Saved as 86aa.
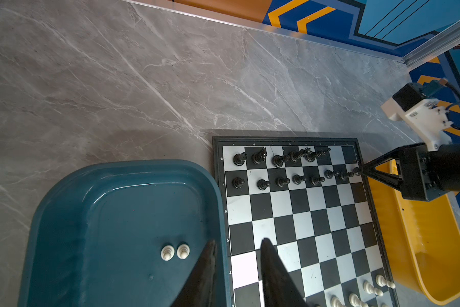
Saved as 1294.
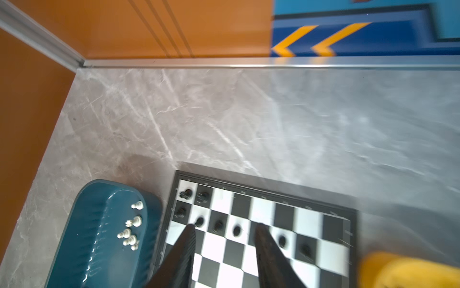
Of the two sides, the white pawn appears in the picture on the left.
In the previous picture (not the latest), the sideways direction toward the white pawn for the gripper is right.
